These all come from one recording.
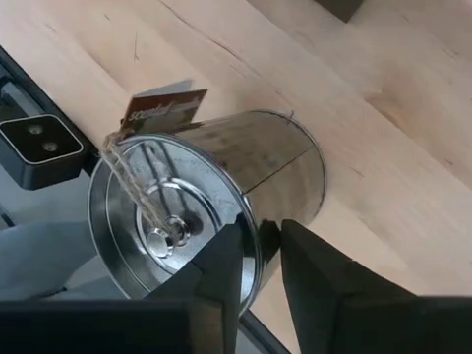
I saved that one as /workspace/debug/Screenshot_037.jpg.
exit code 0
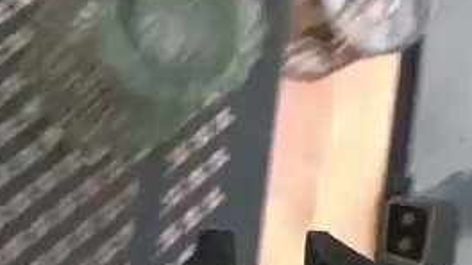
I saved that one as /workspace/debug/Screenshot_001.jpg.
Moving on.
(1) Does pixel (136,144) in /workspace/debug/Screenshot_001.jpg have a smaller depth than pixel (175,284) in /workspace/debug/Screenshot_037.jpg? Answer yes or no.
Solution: No.
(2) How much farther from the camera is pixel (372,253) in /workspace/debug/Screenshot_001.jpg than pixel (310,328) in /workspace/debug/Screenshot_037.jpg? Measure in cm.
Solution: 35.2
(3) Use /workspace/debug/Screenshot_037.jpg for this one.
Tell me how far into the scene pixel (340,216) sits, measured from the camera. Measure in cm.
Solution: 17.4
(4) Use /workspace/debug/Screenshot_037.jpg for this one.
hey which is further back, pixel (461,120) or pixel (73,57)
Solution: pixel (73,57)
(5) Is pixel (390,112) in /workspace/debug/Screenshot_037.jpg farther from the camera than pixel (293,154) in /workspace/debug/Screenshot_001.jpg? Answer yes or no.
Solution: No.
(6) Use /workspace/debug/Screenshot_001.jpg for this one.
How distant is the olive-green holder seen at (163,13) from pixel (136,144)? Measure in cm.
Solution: 8.6
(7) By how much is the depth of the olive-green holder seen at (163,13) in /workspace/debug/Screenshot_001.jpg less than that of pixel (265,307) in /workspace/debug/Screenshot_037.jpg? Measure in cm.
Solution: 7.7
